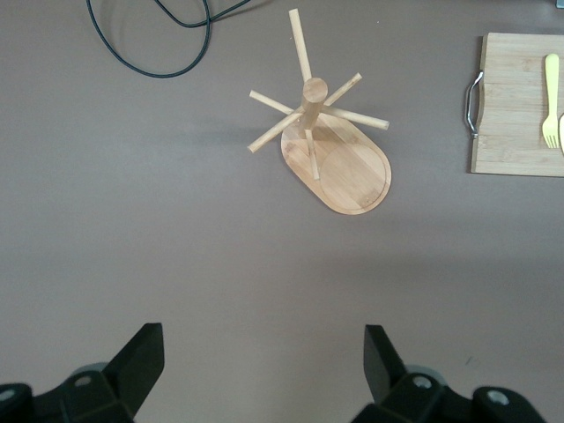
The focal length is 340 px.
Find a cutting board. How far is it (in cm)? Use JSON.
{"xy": [509, 147], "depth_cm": 60.1}
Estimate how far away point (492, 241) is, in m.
0.63
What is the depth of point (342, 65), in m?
0.61
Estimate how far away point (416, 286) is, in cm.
64.3
